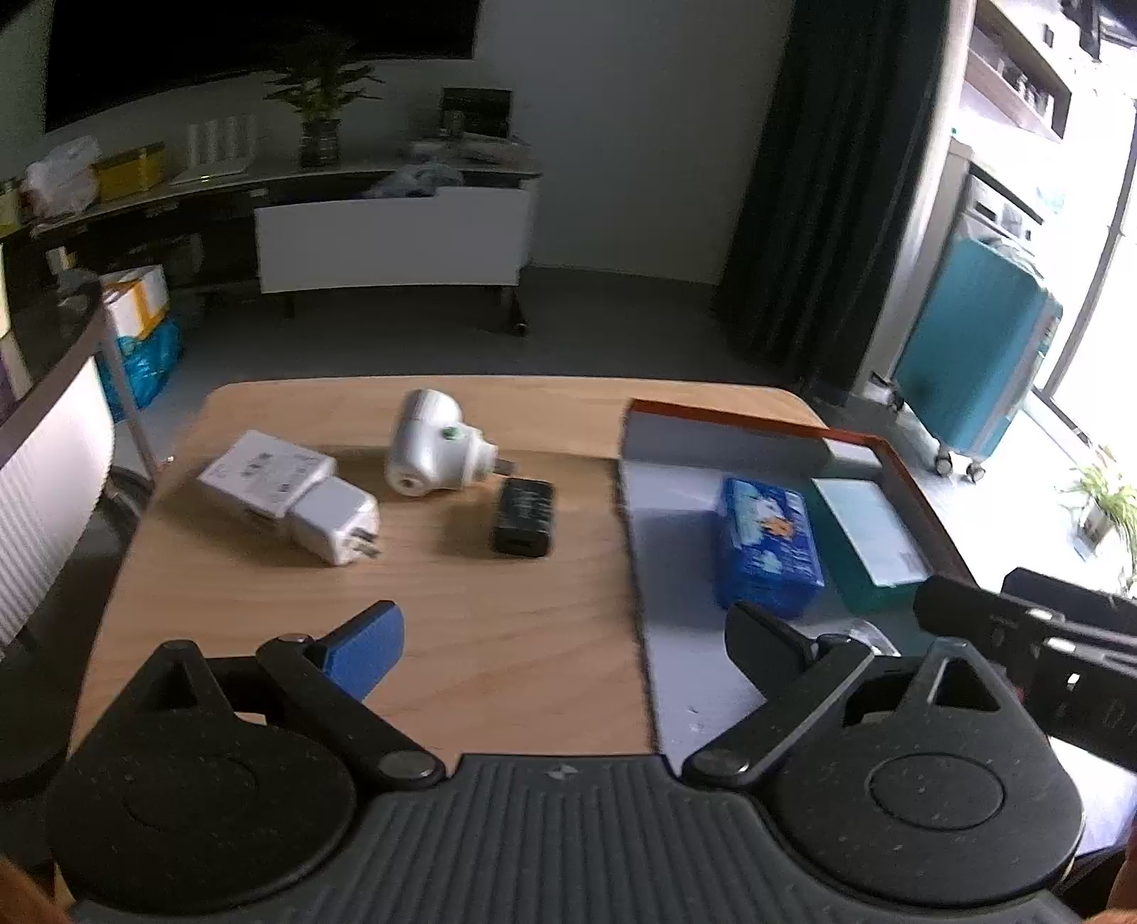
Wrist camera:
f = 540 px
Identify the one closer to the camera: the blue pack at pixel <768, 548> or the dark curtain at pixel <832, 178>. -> blue pack
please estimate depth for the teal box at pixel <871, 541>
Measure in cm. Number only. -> 30.3
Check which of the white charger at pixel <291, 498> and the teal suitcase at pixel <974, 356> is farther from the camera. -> teal suitcase
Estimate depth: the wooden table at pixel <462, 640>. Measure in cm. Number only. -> 25.6
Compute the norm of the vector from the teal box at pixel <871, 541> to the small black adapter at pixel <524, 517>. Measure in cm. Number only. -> 21.8
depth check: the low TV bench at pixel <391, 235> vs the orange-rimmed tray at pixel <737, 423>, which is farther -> low TV bench
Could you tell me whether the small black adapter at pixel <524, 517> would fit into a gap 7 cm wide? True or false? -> True
